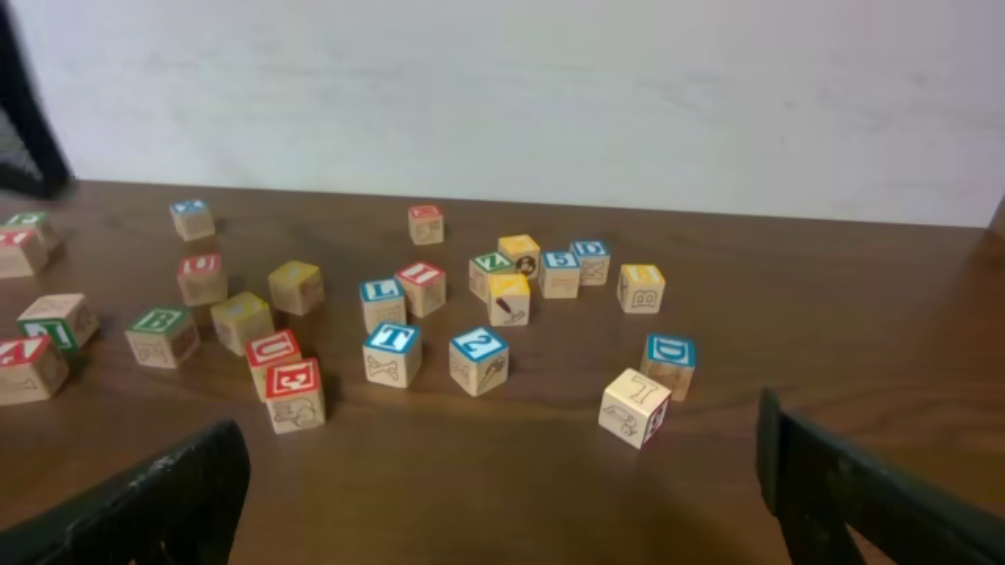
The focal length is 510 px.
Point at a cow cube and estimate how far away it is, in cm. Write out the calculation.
Position in the image: (393, 347)
Edge pixels: (392, 324), (392, 386)
Size in pixels = 386 − 324 = 62 px
Real size ≈ 4.2 cm
Depth = focal length × real size / size in pixels = 510 × 4.2 / 62 = 34.5 cm
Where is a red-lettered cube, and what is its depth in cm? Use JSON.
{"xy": [270, 352], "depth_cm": 32.3}
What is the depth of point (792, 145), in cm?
56.7
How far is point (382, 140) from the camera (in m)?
0.590
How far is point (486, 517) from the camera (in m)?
0.264
